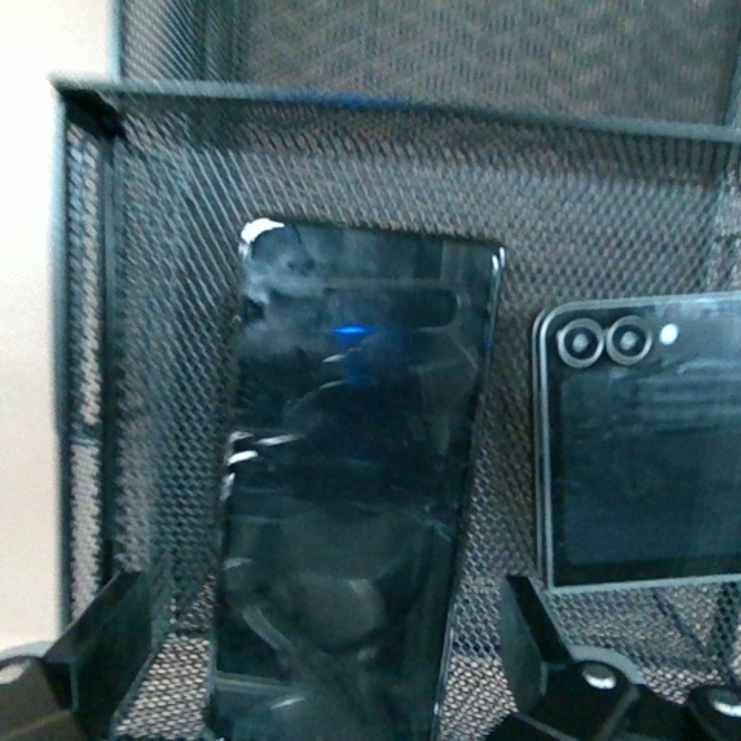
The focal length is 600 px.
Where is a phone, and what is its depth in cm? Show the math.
Location: (666, 397)
Edges: (663, 298), (674, 582)
Apparent size = sqrt((674 - 663)**2 + (582 - 298)**2) = 284 px
Physical size ~ 8.0 cm
Distance from the camera = focal length * physical size / apparent size = 600 * 8.0 / 284 = 16.9 cm
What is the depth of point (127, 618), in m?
0.136
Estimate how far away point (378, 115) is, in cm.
14.0
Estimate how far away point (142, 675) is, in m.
0.215
